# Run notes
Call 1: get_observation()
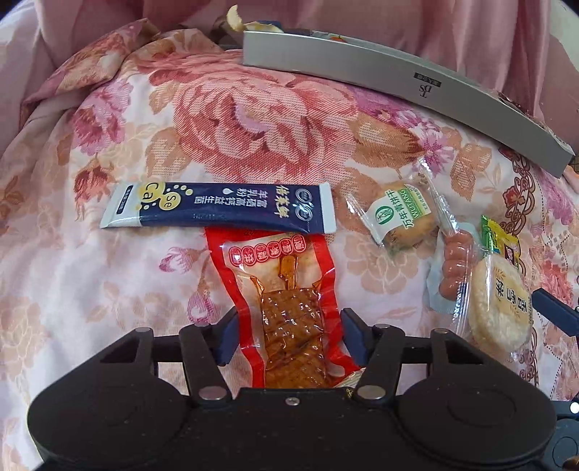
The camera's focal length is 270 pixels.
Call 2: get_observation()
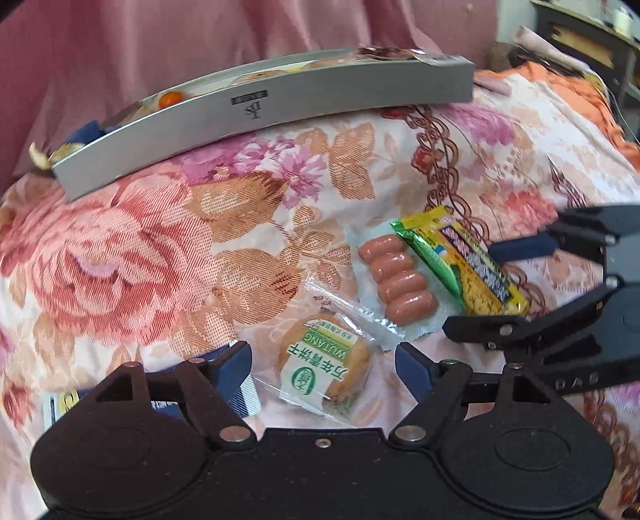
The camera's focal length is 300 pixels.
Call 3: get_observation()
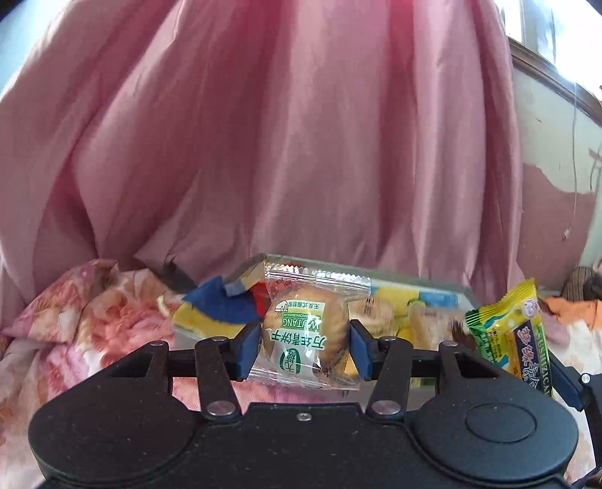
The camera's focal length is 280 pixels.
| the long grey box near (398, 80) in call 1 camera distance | 17.8 cm. |
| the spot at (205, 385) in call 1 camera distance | 6.3 cm. |
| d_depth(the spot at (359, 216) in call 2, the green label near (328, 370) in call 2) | 7.2 cm. |
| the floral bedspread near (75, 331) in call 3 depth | 23.7 cm. |
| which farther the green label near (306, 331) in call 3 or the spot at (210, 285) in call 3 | The spot at (210, 285) in call 3. |
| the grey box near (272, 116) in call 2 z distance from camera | 18.0 cm. |
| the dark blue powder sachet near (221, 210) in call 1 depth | 17.4 cm. |
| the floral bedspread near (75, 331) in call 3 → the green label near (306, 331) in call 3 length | 28.8 cm. |
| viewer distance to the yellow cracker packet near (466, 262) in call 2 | 18.2 cm. |
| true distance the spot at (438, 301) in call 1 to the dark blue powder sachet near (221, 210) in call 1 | 16.8 cm. |
